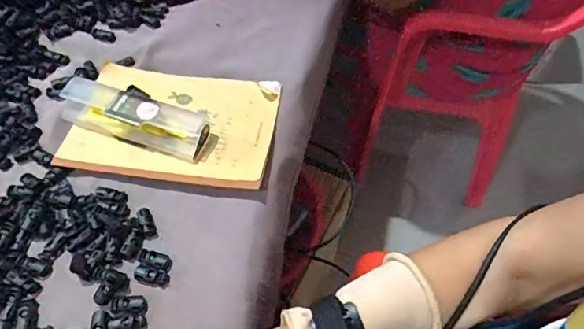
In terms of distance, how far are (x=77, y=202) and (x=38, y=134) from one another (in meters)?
0.105

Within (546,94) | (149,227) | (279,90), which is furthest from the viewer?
(546,94)

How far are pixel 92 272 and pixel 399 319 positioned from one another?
258 mm

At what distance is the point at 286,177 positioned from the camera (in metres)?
0.491

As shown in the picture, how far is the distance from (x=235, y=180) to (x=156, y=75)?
172mm

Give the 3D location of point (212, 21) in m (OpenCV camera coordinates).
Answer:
(-0.101, -0.183, 0.590)

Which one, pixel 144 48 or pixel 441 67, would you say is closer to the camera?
pixel 144 48

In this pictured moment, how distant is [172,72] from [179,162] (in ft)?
0.448

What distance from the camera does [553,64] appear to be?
1.270 metres

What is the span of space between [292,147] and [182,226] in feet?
0.493

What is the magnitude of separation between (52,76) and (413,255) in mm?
449

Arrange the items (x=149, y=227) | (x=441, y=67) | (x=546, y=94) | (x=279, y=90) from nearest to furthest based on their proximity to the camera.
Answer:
(x=149, y=227)
(x=279, y=90)
(x=441, y=67)
(x=546, y=94)

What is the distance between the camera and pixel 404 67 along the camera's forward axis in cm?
78.6

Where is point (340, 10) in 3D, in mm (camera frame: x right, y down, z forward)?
(73, -231, 691)

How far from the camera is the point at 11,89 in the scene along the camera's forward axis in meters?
0.520

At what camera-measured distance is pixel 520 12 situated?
2.345ft

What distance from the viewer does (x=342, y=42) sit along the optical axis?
0.753 m

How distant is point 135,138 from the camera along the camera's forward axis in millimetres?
473

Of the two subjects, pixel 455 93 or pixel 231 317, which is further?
pixel 455 93

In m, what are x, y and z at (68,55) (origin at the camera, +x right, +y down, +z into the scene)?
(-0.270, -0.132, 0.558)

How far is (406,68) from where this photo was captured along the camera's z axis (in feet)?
2.577

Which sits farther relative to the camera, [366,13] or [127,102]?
[366,13]

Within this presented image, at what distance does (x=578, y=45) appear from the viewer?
1224 mm
